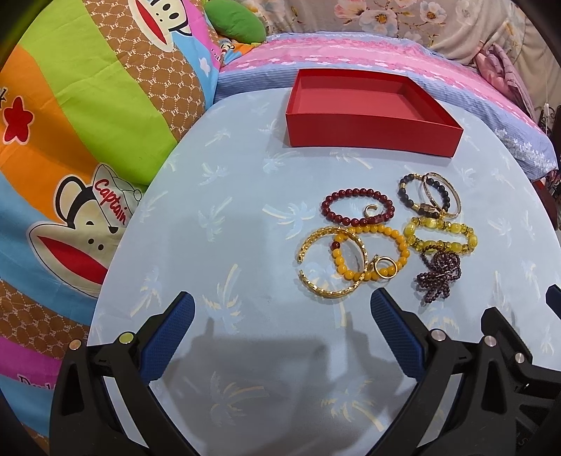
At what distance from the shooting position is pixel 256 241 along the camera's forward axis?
0.20m

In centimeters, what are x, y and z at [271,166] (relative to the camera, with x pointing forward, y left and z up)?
(25.1, 1.0, 7.3)

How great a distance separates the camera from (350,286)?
160mm

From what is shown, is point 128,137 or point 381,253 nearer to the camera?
point 381,253

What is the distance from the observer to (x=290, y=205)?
0.699ft

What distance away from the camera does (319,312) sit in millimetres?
151

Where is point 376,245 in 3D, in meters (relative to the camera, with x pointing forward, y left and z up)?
(0.176, -0.084, -0.015)

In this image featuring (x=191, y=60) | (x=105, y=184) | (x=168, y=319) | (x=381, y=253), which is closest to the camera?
(x=168, y=319)

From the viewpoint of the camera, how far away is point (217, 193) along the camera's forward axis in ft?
0.78

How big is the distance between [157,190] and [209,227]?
12.1cm

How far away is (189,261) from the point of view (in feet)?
0.63

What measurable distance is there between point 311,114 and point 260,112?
0.534ft

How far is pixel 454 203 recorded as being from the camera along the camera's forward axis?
7.29 inches

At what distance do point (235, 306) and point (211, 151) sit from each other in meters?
0.23

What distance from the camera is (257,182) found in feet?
0.78

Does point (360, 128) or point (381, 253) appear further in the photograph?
point (360, 128)

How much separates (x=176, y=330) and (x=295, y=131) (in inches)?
9.49

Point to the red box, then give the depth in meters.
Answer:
(368, 132), 0.228 meters
